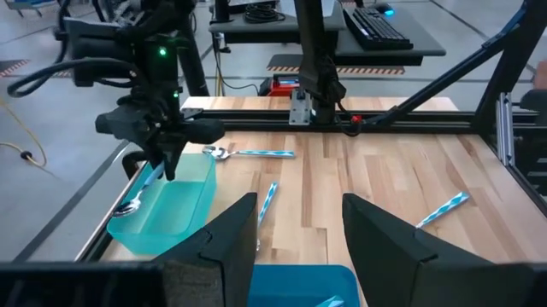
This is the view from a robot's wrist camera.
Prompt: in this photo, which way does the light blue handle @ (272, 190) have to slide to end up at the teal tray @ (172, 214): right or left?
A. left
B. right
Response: A.

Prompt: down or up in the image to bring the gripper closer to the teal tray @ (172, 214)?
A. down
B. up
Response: A.

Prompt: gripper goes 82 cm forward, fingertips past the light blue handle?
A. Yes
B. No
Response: A.

